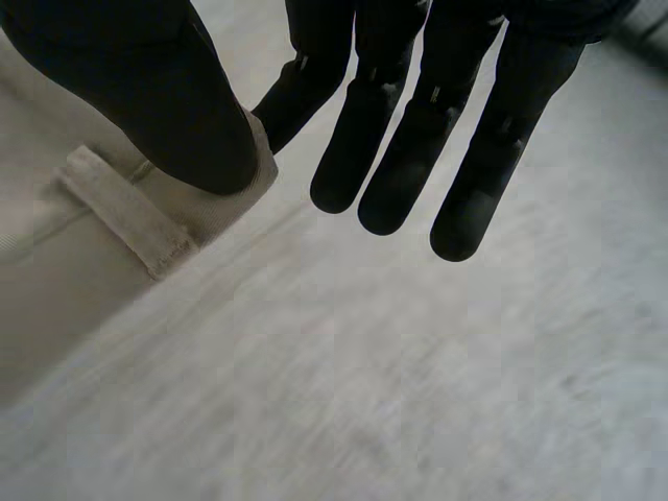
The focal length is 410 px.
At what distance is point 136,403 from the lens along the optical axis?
0.481 meters

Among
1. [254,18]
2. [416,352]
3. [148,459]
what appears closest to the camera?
[148,459]

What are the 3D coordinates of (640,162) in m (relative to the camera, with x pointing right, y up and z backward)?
(0.614, 0.168, -0.806)

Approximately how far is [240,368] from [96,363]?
0.559 ft

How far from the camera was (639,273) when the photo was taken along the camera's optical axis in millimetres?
685

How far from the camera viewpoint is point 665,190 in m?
0.783

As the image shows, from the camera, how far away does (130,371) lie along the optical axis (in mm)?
495

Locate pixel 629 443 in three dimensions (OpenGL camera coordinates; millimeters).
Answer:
(412, -270, -561)

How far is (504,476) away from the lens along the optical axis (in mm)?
516

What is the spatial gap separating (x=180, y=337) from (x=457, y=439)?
380 millimetres

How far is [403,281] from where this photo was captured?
61.1 cm

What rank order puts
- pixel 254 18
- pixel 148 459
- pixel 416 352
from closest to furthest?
pixel 148 459
pixel 416 352
pixel 254 18

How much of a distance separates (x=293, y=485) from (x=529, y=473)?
0.303 m

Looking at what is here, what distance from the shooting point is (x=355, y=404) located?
0.526m

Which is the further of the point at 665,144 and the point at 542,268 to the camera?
the point at 665,144

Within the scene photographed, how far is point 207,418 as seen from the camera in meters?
0.488

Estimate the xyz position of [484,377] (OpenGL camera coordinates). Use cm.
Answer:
(21.5, -18.1, -56.9)

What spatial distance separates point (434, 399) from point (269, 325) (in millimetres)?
241

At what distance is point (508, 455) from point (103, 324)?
541 mm

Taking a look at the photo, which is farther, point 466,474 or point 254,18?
point 254,18

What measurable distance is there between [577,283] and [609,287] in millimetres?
57

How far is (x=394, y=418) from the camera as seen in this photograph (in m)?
0.526

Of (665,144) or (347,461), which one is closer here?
(347,461)
